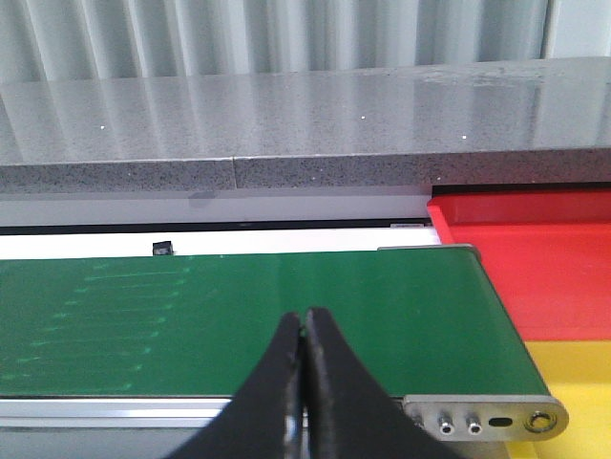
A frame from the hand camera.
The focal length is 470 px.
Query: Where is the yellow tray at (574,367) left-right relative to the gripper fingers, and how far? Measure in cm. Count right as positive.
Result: 18.3
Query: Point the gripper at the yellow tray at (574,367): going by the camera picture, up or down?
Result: down
